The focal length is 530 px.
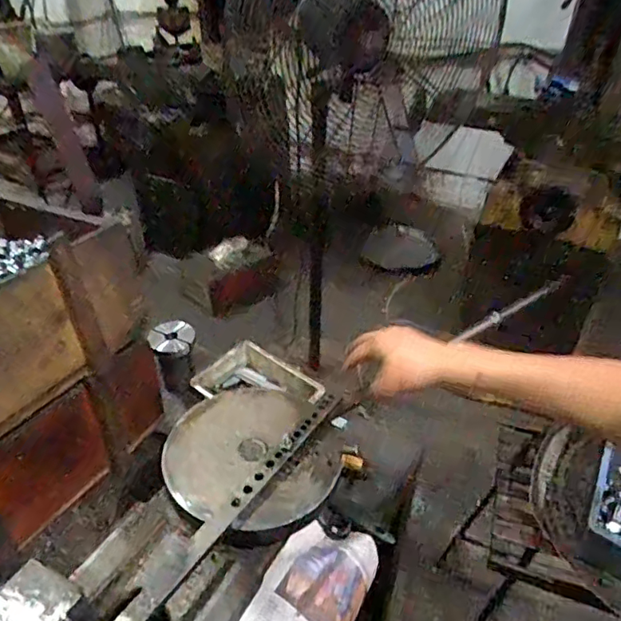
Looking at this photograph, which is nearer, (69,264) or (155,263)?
(69,264)

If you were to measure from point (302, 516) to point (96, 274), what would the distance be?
13.58 inches

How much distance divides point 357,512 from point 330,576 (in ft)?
0.405

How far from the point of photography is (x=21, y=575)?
0.457m

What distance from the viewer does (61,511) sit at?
0.661m

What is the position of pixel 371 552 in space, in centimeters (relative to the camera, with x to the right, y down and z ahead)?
(7.1, 28.3, 61.6)

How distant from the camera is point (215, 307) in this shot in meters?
2.424

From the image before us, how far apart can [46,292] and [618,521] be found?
72.4cm

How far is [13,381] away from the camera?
53.5 cm

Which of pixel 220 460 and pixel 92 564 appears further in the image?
pixel 220 460

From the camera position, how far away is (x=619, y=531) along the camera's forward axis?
642mm

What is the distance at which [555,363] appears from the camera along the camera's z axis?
0.516 meters

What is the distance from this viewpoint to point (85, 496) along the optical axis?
2.236 feet

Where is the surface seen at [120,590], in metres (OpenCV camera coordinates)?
(-0.177, 0.260, 0.491)

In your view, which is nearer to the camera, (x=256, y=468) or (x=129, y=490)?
(x=256, y=468)

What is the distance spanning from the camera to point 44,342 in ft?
1.812

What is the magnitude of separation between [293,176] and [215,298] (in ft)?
2.987

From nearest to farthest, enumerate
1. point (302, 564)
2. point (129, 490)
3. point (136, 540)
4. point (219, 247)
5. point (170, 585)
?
point (170, 585)
point (136, 540)
point (302, 564)
point (129, 490)
point (219, 247)

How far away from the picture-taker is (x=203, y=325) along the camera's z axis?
2.502 m

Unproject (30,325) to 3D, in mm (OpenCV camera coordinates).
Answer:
(-283, 15, 534)

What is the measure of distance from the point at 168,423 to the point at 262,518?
0.314 meters

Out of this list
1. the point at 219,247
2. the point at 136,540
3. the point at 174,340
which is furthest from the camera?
the point at 219,247

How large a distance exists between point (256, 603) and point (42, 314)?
36.9 centimetres
